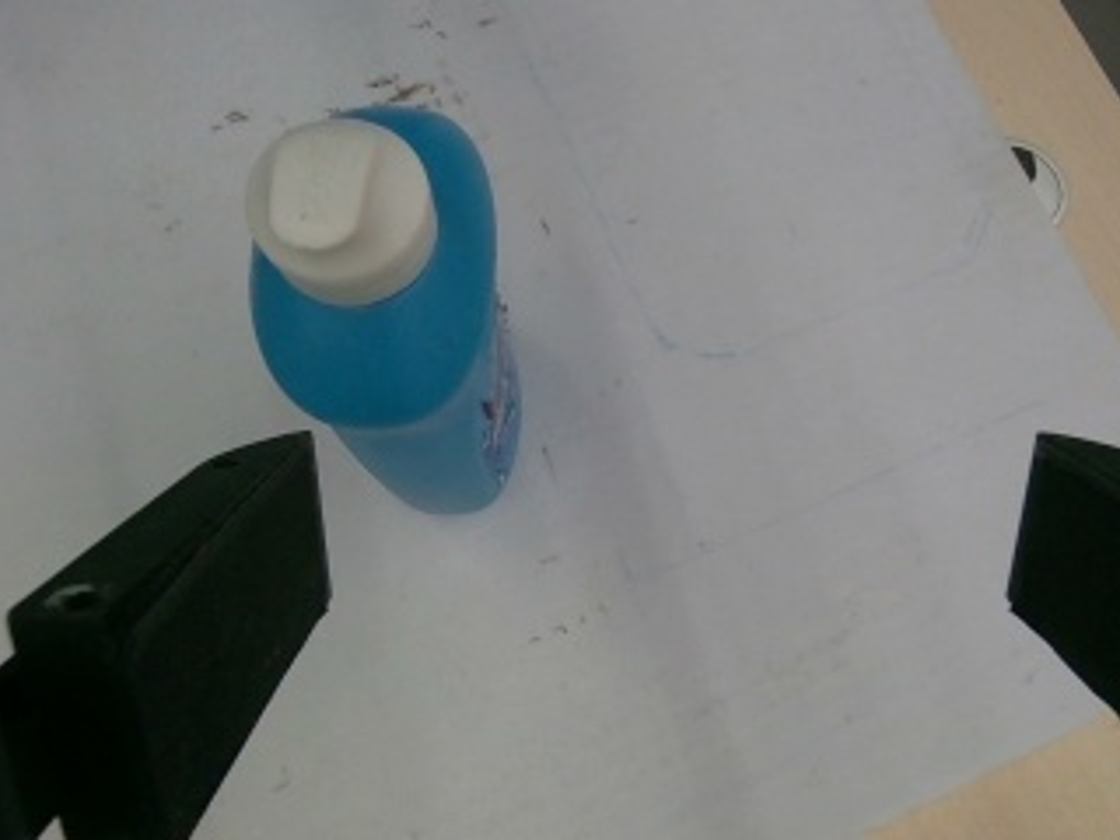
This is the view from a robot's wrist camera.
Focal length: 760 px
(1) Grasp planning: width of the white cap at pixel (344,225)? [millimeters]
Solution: About 30 millimeters.
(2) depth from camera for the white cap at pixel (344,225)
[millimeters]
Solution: Around 124 millimeters.
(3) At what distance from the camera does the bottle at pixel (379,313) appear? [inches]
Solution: Estimated at 5.9 inches.
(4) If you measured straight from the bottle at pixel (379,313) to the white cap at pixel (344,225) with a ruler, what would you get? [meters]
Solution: It comes to 0.027 meters.
